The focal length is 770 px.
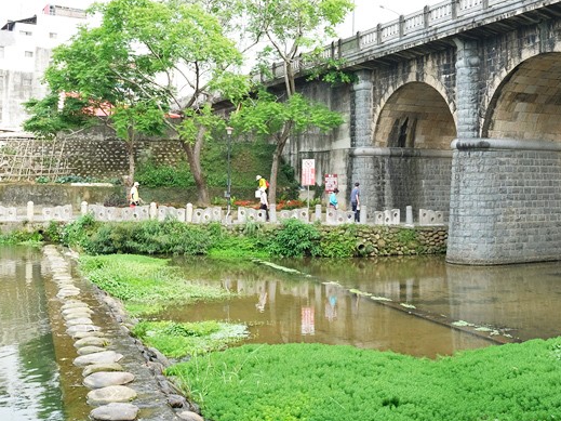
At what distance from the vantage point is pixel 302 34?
33675 mm

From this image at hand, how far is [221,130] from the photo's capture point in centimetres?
3719

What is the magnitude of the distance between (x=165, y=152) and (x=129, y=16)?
13.2 meters

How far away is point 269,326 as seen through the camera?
1428 cm

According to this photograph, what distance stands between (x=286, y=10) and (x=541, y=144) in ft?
43.0

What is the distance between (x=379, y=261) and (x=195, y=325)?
13.7 metres

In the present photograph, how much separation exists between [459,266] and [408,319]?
1012 cm

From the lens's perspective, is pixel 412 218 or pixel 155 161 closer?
pixel 412 218

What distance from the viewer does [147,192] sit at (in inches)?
1554

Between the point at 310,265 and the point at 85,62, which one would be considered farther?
the point at 85,62

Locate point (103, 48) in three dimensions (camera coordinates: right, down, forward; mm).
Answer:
(-7536, -6967, 33419)

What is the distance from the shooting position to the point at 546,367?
971 centimetres

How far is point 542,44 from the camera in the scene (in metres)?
21.9

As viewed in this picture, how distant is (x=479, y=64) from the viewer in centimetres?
2487

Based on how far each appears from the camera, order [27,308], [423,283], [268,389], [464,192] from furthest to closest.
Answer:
1. [464,192]
2. [423,283]
3. [27,308]
4. [268,389]

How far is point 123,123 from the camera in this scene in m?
35.2

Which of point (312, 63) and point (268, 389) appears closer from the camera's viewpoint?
point (268, 389)

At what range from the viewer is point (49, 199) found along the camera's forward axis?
36682mm

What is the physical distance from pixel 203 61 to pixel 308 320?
19186 mm

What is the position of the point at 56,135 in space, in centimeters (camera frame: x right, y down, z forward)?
(-1203, -411, 4299)

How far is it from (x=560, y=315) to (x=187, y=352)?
27.5 ft

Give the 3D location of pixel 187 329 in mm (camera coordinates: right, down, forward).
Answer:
(-1510, 1951, 13138)

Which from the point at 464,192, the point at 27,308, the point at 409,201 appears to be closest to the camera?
the point at 27,308
